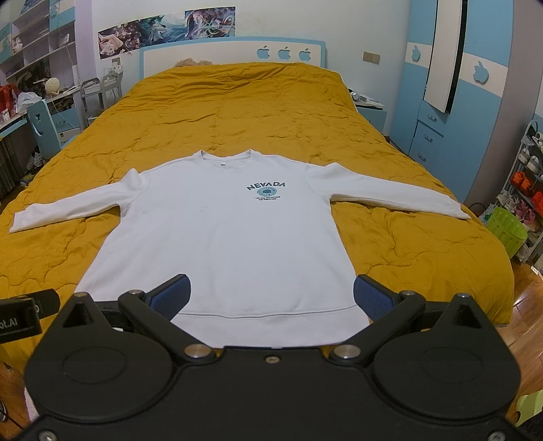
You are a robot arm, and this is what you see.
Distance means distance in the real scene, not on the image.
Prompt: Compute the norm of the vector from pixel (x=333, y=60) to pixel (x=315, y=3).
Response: 0.54 meters

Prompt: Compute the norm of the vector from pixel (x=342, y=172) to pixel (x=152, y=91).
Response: 1.37 meters

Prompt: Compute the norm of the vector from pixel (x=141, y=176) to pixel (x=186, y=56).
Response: 1.50 meters

